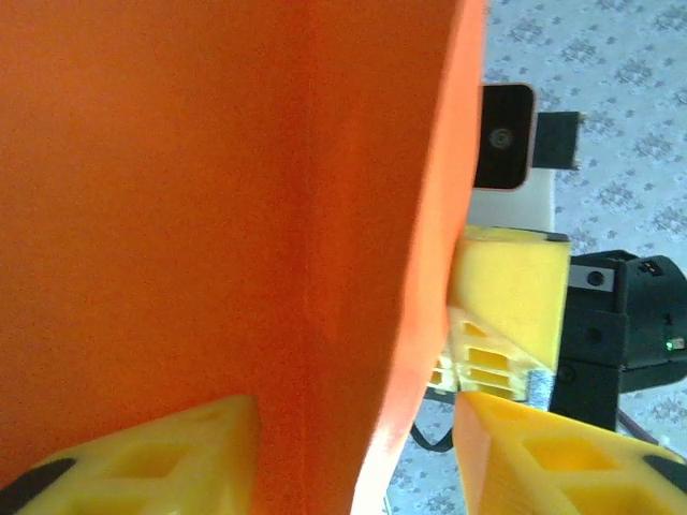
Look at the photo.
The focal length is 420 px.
In this image, the depth of the surface at column 497, row 58 is roughly 65.6 centimeters.
Measured from the camera, the surface at column 158, row 275 is 8.0 centimeters away.
The depth of the surface at column 607, row 31 is 59.2 centimeters.
